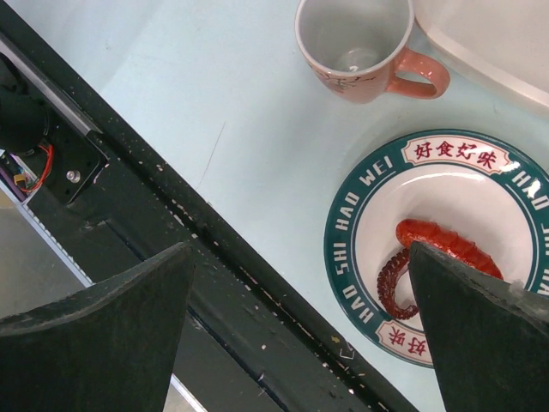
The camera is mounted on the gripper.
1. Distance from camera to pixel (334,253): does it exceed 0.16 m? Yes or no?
yes
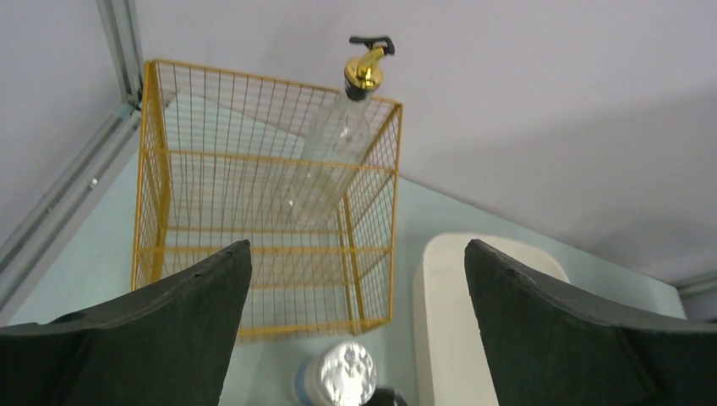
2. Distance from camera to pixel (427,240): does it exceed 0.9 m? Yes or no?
no
